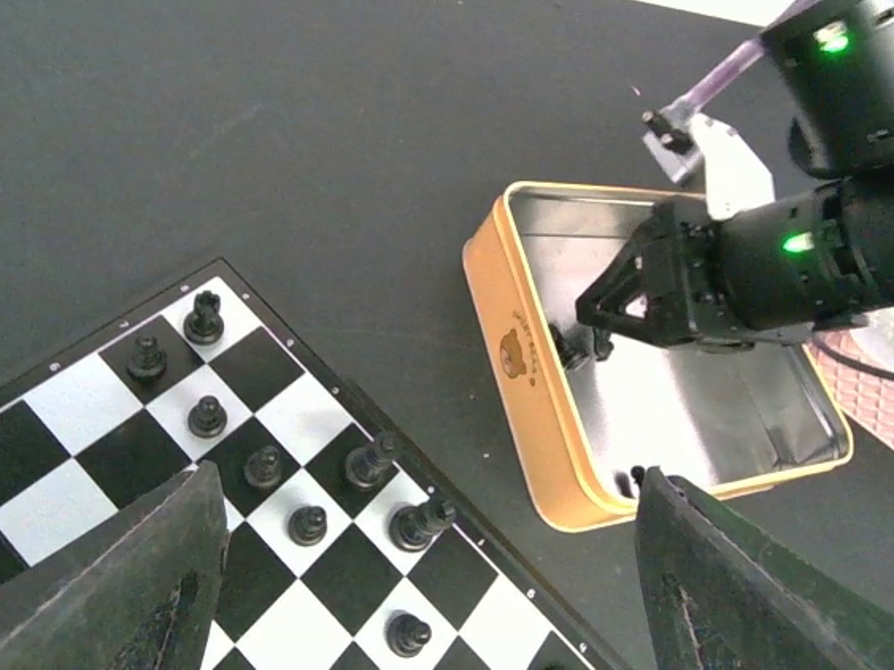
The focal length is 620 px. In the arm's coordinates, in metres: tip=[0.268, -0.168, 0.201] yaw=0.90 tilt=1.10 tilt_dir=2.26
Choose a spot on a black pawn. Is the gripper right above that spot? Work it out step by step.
Black pawn: pixel (202, 324)
Where the gripper would land: (259, 631)
Gap right in the image ≈ -0.046 m
Gap up in the image ≈ 0.117 m
Image right, in the arm's axes = (cos(yaw), sin(yaw)) = (cos(0.90), sin(0.90)) = (0.622, 0.783)
Image up, in the arm's axes = (-sin(yaw), cos(yaw)) = (-0.783, 0.622)
Move = gap right × image right + gap up × image up = -0.046 × (0.622, 0.783) + 0.117 × (-0.783, 0.622) = (-0.120, 0.037) m
Target = tip + move = (0.268, -0.168) + (-0.120, 0.037) = (0.148, -0.131) m
Distance to move = √((-0.120)² + 0.037²) = 0.126 m
Lined up (within 0.02 m)? 0.126 ≥ 0.02, so no
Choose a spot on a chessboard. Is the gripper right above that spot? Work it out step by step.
Chessboard: pixel (199, 375)
Where the gripper would land: (259, 631)
Gap right in the image ≈ -0.041 m
Gap up in the image ≈ 0.097 m
Image right, in the arm's axes = (cos(yaw), sin(yaw)) = (cos(0.90), sin(0.90)) = (0.622, 0.783)
Image up, in the arm's axes = (-sin(yaw), cos(yaw)) = (-0.783, 0.622)
Move = gap right × image right + gap up × image up = -0.041 × (0.622, 0.783) + 0.097 × (-0.783, 0.622) = (-0.101, 0.028) m
Target = tip + move = (0.268, -0.168) + (-0.101, 0.028) = (0.167, -0.140) m
Distance to move = √((-0.101)² + 0.028²) = 0.105 m
Lined up (within 0.02 m)? 0.105 ≥ 0.02, so no
